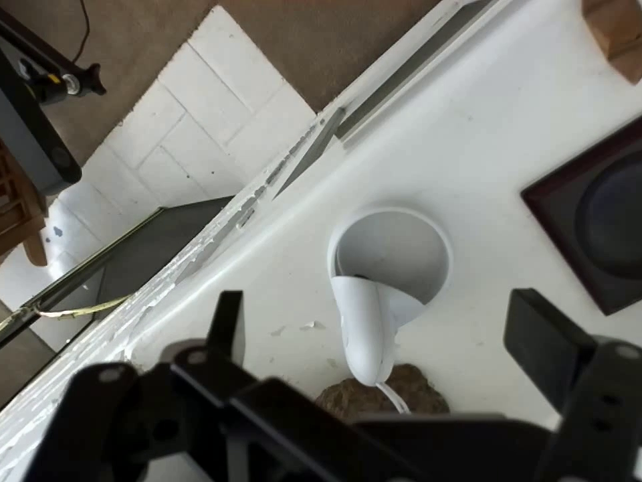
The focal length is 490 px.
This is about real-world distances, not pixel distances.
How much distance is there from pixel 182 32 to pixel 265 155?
46.6 centimetres

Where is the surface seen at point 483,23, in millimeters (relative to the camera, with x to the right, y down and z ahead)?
(117, -157, 365)

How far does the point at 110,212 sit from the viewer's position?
6.056 ft

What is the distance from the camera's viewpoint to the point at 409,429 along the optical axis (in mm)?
94

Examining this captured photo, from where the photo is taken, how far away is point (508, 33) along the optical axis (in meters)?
0.318

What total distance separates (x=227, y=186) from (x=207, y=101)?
0.972ft

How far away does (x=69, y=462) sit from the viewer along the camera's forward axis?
80 millimetres

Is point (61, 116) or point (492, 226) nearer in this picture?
point (492, 226)

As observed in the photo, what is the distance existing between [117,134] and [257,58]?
58.3 centimetres

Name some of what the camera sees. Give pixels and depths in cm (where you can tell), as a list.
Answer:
- brown rock (410,388)
- dark tray (557,221): 34.6 cm

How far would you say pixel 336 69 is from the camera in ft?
4.980

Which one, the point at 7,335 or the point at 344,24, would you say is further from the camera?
the point at 344,24

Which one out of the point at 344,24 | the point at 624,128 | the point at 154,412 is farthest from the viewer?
the point at 344,24

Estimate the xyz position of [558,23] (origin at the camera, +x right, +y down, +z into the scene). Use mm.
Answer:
(144, -133, 311)

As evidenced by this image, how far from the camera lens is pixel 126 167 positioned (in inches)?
69.03

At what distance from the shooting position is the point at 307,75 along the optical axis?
1.535 m

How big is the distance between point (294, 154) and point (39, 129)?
0.700 meters

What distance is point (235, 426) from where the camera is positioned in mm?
92
